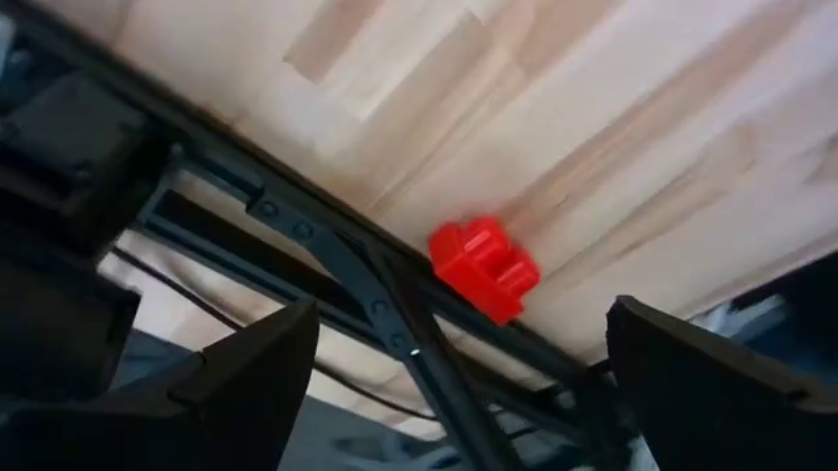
Can you see the red block? Return a boolean. True
